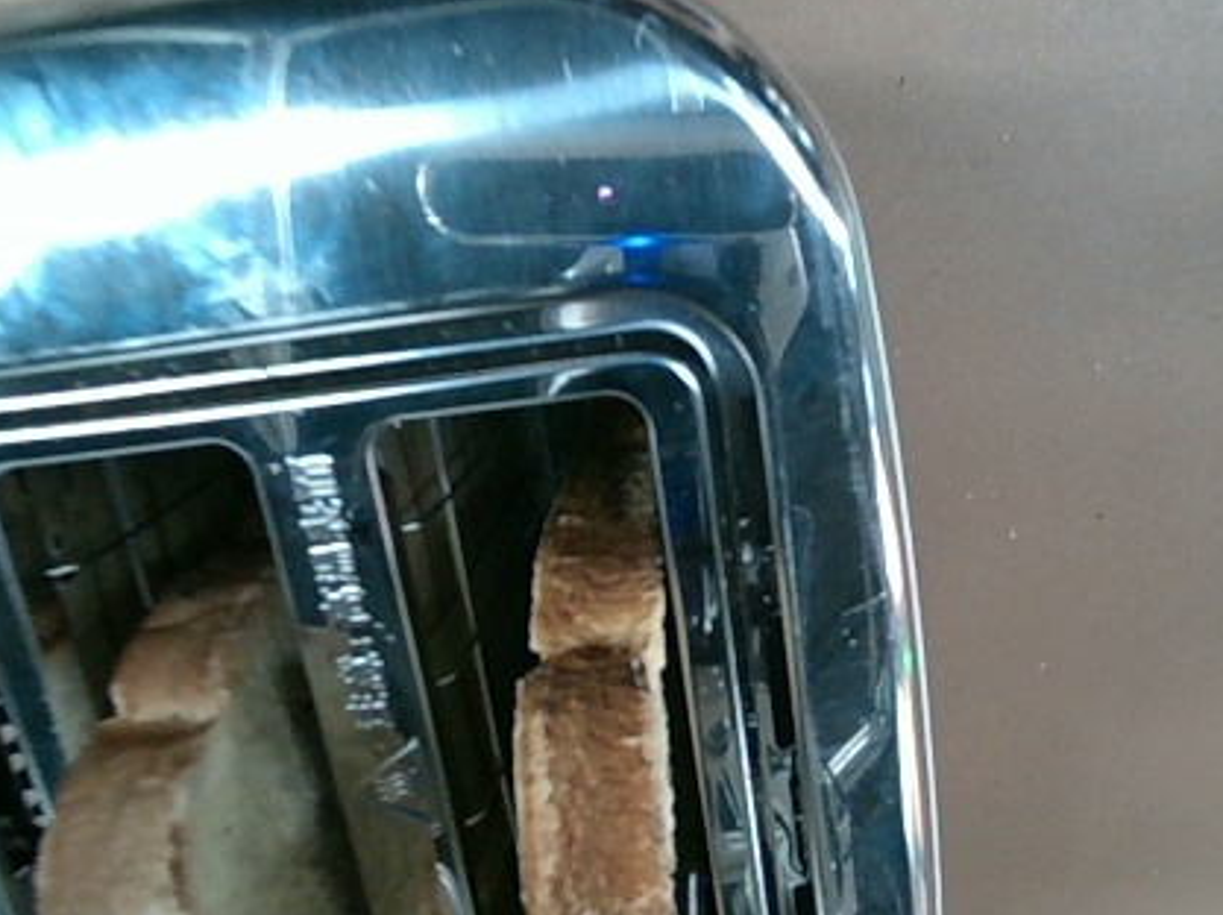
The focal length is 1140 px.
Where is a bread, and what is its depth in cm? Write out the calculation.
Location: (197, 901)
Edges: (38, 878), (328, 804)
Size in the image = √((328 − 38)² + (878 − 804)²) = 299 px
True size ≈ 3.7 cm
Distance from the camera = focal length × true size ÷ size in the image = 1140 × 3.7 ÷ 299 = 14.1 cm
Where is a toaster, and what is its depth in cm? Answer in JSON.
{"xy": [300, 250], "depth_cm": 13.6}
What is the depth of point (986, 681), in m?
0.358
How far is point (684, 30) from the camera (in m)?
0.132
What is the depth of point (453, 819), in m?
0.169
